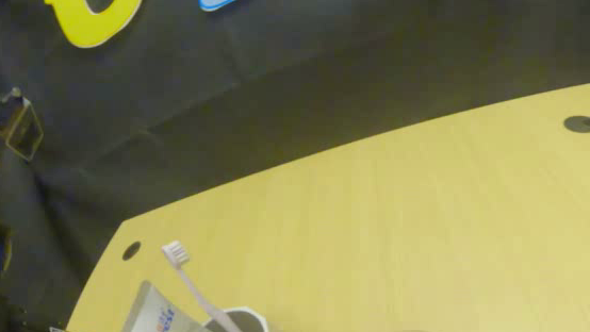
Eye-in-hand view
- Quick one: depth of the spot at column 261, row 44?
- 62.2 cm
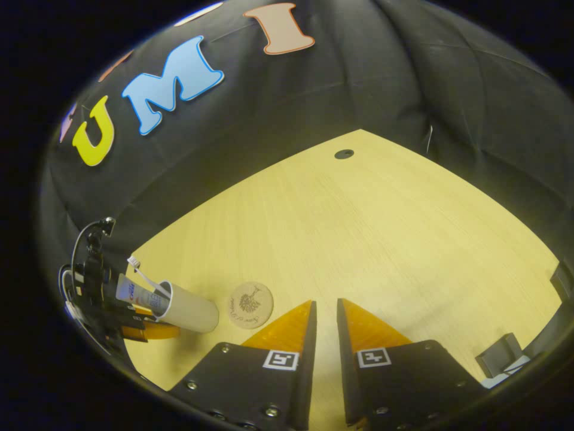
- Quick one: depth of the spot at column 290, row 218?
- 39.6 cm
